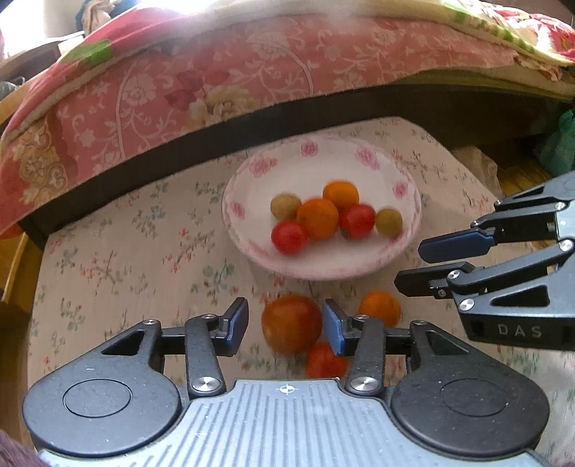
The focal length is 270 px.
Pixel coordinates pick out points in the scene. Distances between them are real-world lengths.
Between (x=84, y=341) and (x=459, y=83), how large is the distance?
676 mm

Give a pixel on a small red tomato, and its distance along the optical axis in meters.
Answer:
(325, 361), 0.163 meters

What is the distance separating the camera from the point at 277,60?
0.27 metres

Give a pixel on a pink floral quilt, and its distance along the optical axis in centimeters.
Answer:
[216, 83], 26.7 centimeters

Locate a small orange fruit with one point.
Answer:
[380, 309]

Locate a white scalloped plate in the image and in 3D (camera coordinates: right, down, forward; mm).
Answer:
(323, 162), at (42, -91, 293)

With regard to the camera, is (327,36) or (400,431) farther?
(327,36)

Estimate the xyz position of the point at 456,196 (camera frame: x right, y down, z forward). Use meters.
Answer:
(0.195, -0.053, 0.261)

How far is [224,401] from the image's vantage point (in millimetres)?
50

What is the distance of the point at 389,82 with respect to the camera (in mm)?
320

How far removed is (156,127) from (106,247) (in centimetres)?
15.5

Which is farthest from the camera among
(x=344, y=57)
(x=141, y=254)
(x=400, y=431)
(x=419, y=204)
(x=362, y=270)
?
(x=344, y=57)

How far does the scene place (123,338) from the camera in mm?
75

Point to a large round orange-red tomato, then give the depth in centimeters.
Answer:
(291, 323), 16.9 centimeters

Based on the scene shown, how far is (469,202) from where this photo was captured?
0.25m

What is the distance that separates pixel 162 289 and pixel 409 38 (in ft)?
1.51

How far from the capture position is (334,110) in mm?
333

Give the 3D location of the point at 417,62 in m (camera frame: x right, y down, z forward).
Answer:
(0.201, -0.277, 0.307)

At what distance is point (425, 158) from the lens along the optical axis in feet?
0.99

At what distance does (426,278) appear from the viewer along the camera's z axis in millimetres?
140

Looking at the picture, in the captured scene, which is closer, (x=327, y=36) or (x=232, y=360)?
(x=232, y=360)

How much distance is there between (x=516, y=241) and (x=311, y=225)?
6.29 inches
